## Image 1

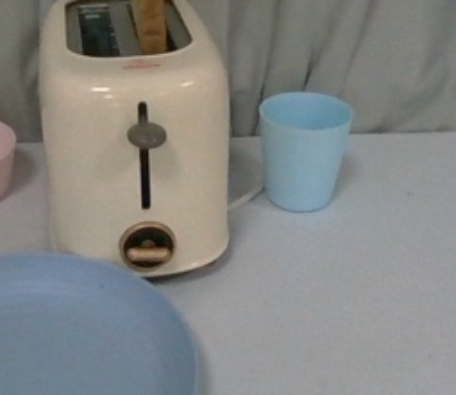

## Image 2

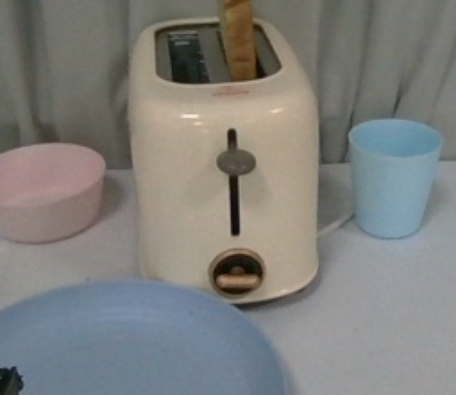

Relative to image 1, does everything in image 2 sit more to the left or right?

right

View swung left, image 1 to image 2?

yes

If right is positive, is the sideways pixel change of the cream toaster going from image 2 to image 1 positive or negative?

negative

